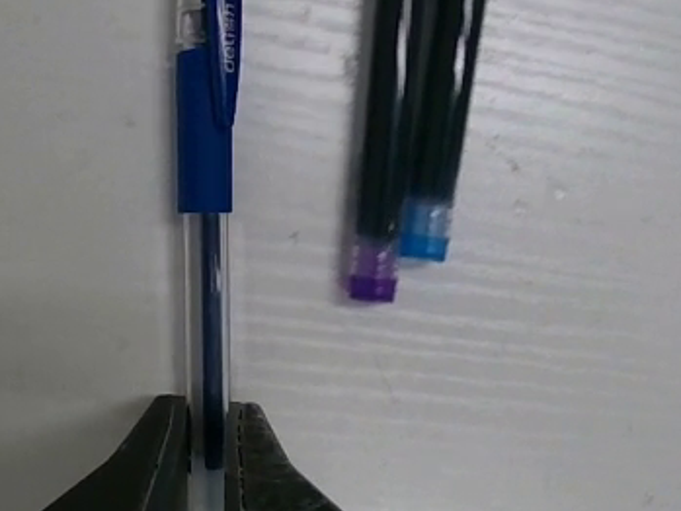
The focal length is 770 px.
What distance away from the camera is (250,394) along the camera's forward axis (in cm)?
15.0

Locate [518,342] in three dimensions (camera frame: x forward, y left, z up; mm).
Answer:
(164, -37, -18)

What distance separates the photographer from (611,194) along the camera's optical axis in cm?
16.8

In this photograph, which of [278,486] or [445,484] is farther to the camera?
[445,484]

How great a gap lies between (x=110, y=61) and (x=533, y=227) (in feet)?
0.296

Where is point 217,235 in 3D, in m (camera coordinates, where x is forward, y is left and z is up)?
(0.145, 0.023, 0.004)

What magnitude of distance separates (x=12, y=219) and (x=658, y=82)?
13.2 cm

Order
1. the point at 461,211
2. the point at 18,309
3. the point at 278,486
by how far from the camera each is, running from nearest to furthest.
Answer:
the point at 278,486 < the point at 18,309 < the point at 461,211

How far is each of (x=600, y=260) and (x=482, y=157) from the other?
0.111 ft

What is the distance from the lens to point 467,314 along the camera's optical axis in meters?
0.161

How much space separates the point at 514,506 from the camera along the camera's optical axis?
166 millimetres

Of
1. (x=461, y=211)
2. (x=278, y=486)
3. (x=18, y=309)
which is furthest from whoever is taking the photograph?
(x=461, y=211)

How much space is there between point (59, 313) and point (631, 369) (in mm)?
120

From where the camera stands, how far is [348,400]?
15.5 cm

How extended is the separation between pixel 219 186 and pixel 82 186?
0.085ft

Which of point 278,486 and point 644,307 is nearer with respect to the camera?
point 278,486

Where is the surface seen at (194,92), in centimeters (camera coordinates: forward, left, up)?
(14.0, 2.7, 2.9)

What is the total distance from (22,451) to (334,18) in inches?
4.05

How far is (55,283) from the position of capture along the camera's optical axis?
14.0 centimetres

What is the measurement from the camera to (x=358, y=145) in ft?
0.503

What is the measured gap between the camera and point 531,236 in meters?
0.164

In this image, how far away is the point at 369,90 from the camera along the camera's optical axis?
15.0cm

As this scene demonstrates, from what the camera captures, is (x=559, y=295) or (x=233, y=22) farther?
(x=559, y=295)
